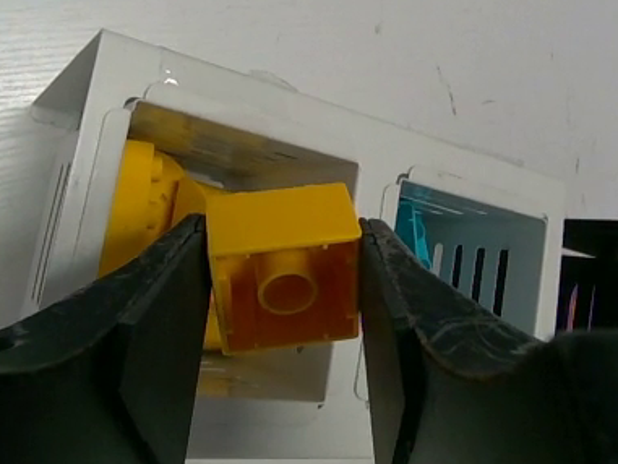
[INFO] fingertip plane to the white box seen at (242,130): 41 mm
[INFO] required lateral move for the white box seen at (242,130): left
